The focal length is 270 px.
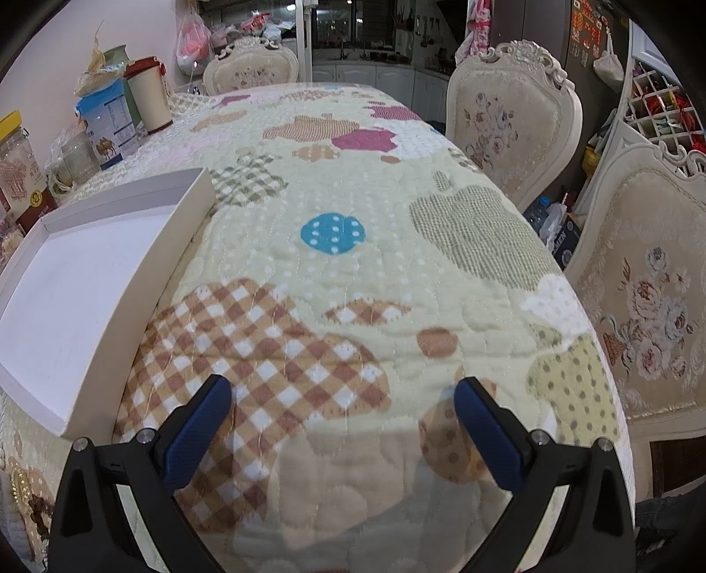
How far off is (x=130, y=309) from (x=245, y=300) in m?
0.065

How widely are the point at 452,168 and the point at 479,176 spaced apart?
0.029 m

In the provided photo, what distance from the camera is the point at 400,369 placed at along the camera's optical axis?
11.7 cm

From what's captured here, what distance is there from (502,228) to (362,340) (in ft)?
0.484

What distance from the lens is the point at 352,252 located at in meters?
0.160

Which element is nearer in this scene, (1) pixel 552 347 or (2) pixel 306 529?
(2) pixel 306 529

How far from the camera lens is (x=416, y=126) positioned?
0.315 m

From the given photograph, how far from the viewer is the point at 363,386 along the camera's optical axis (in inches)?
4.43

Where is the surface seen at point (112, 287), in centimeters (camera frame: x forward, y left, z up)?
(14.3, 16.6, 1.0)

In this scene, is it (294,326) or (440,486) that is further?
(294,326)

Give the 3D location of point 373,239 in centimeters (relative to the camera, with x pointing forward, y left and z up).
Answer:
(16.7, -2.0, 3.9)

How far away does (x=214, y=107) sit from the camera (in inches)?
18.64

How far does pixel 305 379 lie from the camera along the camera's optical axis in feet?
0.374

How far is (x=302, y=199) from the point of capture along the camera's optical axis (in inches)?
7.70

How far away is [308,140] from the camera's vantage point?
274 millimetres

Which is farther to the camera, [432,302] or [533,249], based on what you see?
[533,249]

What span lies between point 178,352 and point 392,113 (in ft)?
1.445
